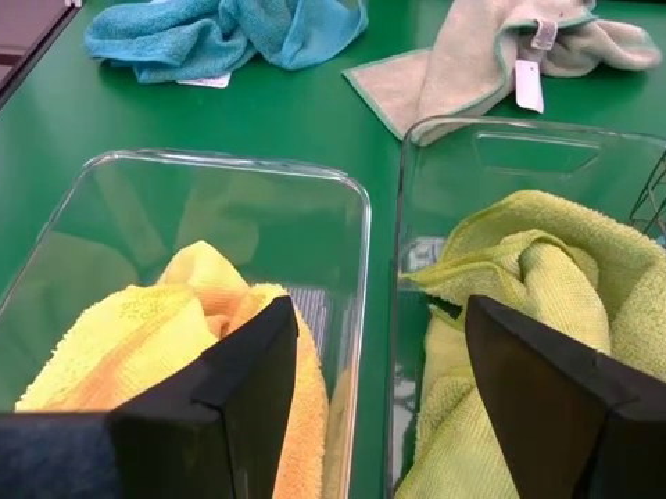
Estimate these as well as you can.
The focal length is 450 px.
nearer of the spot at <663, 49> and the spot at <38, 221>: spot at <38, 221>
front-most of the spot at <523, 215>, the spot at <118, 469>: spot at <118, 469>
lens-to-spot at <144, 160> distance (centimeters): 25.3
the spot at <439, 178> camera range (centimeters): 31.3
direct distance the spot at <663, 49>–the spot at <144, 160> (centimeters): 57.4
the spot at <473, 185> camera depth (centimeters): 31.4
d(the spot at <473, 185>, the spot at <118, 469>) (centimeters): 30.9
